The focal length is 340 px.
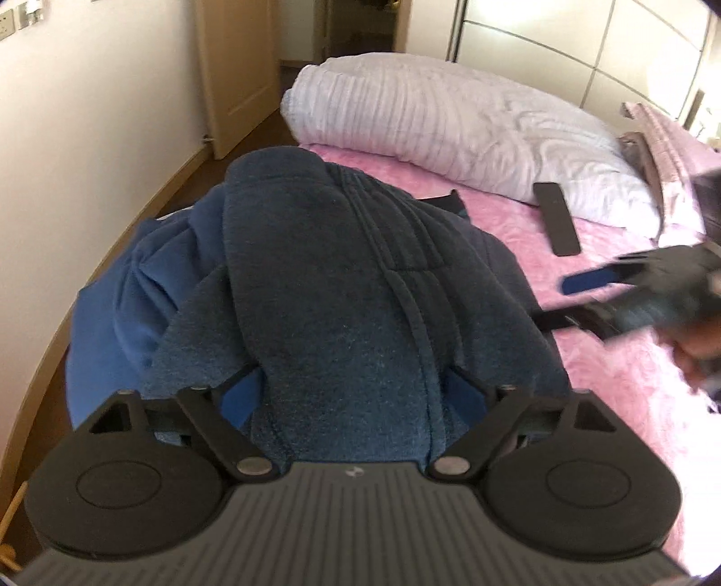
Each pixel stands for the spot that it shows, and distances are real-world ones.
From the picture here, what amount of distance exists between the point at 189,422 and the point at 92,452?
0.029 metres

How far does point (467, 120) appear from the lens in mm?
618

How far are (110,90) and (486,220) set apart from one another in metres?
1.299

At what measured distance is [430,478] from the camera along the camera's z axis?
0.192 ft

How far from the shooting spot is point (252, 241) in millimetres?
160

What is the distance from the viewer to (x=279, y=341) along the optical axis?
0.128m

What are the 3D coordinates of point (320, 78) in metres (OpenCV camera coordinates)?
(-0.079, -0.469, 0.612)

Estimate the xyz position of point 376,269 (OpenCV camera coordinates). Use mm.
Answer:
(9, -12, 156)

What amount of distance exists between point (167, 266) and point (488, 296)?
17.2 cm

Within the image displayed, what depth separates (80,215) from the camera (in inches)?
34.80

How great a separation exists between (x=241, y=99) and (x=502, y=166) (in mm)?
1522

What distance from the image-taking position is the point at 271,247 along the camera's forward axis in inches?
6.25

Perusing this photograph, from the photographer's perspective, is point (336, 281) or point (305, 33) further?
point (305, 33)

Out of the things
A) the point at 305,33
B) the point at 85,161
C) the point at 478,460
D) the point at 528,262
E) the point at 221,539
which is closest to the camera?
the point at 221,539

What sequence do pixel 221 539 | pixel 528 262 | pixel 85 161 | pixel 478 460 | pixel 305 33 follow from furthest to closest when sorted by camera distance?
pixel 305 33 > pixel 85 161 > pixel 528 262 > pixel 478 460 > pixel 221 539

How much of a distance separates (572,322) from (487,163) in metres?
0.532

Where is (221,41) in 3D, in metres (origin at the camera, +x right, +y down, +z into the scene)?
(-0.643, -1.202, 1.151)

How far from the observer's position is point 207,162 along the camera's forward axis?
60.97 inches

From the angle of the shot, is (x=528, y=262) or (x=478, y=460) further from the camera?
(x=528, y=262)

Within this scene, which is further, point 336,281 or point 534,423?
point 336,281

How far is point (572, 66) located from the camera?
154.2cm

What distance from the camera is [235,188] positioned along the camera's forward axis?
0.590 ft

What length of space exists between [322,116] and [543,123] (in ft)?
1.885
